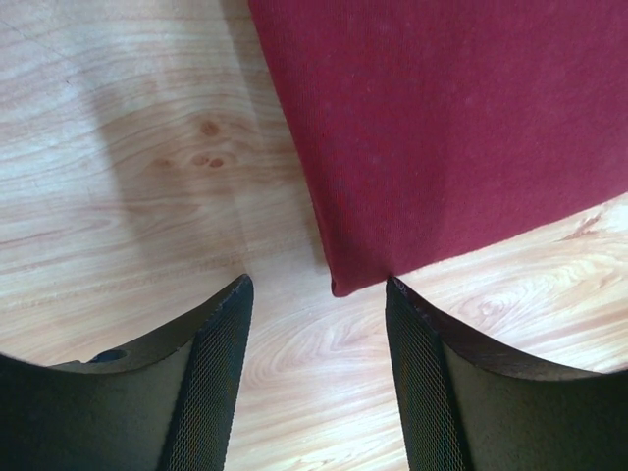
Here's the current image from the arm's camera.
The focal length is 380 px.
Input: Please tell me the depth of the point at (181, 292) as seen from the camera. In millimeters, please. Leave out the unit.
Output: 144
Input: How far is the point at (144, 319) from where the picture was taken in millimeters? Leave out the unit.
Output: 144
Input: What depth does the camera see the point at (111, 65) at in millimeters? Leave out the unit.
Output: 105
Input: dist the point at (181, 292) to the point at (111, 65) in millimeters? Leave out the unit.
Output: 79
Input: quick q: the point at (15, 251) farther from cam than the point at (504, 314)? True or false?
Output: false
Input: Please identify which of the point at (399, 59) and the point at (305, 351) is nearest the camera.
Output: point at (399, 59)
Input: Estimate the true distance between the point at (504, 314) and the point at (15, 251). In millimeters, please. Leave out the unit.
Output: 223
